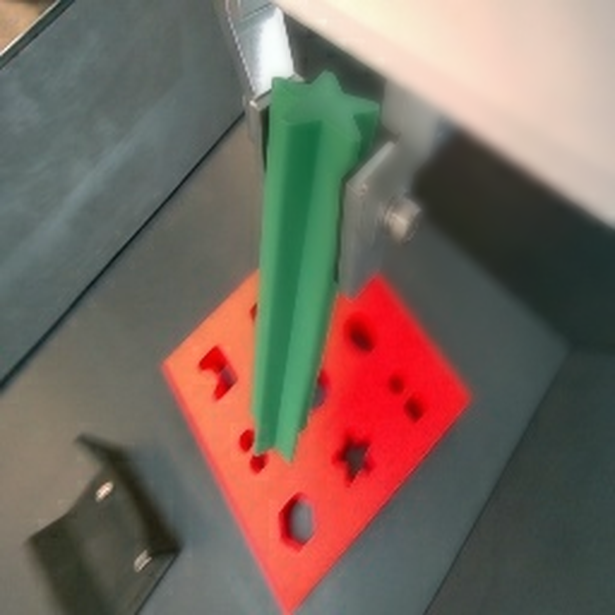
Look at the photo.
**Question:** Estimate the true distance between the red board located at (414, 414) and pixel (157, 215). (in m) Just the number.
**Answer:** 0.40

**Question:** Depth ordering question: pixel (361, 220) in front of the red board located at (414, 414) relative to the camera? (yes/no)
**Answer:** yes

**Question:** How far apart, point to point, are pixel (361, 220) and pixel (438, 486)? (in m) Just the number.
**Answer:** 0.35

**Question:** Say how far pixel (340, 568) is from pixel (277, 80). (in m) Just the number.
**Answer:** 0.37

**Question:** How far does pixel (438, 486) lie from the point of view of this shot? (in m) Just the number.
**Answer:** 0.39

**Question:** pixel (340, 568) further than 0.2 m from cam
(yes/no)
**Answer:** yes

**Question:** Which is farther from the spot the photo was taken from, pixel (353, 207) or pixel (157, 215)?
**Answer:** pixel (157, 215)

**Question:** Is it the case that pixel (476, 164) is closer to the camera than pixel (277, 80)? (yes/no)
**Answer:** no

